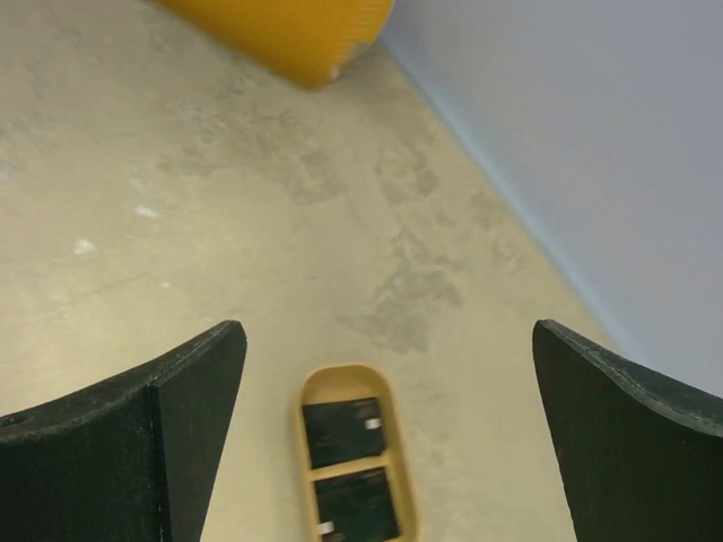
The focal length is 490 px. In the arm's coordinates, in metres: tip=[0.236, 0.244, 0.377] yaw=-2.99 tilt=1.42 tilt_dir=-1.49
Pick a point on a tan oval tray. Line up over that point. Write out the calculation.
Tan oval tray: pixel (339, 383)
Going straight down, the gripper lands at: (222, 475)
Offset right in the image: about 0.099 m
Offset up in the image: about 0.092 m
Image right, in the arm's axes = (cos(yaw), sin(yaw)) = (cos(-2.99), sin(-2.99)) = (-0.989, -0.151)
Image up, in the arm's axes = (-sin(yaw), cos(yaw)) = (0.151, -0.989)
Move = offset right * image right + offset up * image up = 0.099 * (-0.989, -0.151) + 0.092 * (0.151, -0.989) = (-0.084, -0.106) m
New position = tip + move = (0.236, 0.244) + (-0.084, -0.106) = (0.152, 0.138) m
Length of the move = sqrt((-0.084)^2 + (-0.106)^2) = 0.135 m
Lined up before the move (within 0.02 m)? 0.135 >= 0.02, so no
